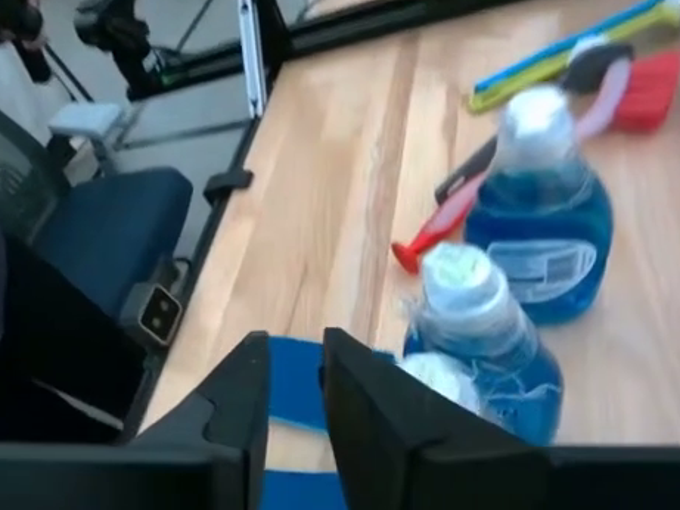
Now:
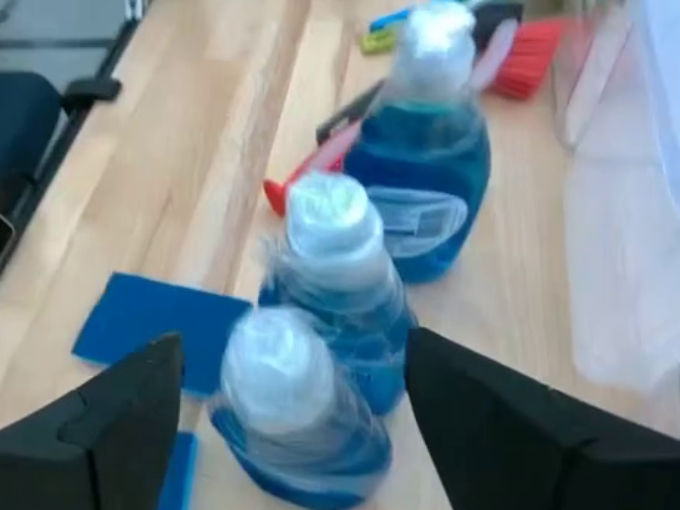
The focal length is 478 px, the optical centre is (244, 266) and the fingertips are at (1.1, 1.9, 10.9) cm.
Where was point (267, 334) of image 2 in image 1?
[422, 374]
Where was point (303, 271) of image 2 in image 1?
[441, 323]
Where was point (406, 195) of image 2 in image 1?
[530, 246]
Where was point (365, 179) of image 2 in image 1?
[487, 238]
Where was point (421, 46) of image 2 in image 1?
[520, 129]
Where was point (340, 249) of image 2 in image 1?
[471, 303]
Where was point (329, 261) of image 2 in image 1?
[463, 314]
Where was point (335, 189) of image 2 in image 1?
[461, 258]
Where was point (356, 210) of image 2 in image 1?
[480, 271]
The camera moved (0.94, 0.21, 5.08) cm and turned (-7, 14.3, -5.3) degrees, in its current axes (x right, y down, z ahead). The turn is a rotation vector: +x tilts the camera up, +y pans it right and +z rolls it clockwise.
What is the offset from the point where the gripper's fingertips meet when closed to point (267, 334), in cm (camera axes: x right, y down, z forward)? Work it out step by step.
Match in image 1: (422, 374)
Lens distortion: small, but the parallax is too slight for a reliable depth
Depth by eye ≈ 11.8 cm
Right of the camera = (x − centre x) × depth / focal length = (267 − 244) × 11.8 / 478 = 0.6 cm
Down from the camera = (y − centre y) × depth / focal length = (334 − 266) × 11.8 / 478 = 1.7 cm
From the fingertips = (right, down, depth) − fingertips = (0.6, 1.7, 11.8) − (1.1, 1.9, 10.9) = (-0.5, -0.2, 0.9) cm
If I closed now, would that point be between the fingertips? maybe
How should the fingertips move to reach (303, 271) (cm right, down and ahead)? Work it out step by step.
Match in image 1: (441, 323)
Lens distortion: small
Without the rotation = (441, 323) rotated by (7, -14.3, 5.3) degrees = (308, 274)
Shift in x = 308 − 303 = 5 px, too small to triangulate
Depth by eye ≈ 14.5 cm
Right of the camera = (x − centre x) × depth / focal length = (303 − 244) × 14.5 / 478 = 1.8 cm
Down from the camera = (y − centre y) × depth / focal length = (271 − 266) × 14.5 / 478 = 0.2 cm
From the fingertips = (right, down, depth) − fingertips = (1.8, 0.2, 14.5) − (1.1, 1.9, 10.9) = (0.7, -1.7, 3.6) cm
If I closed now, would that point be between the fingertips? no
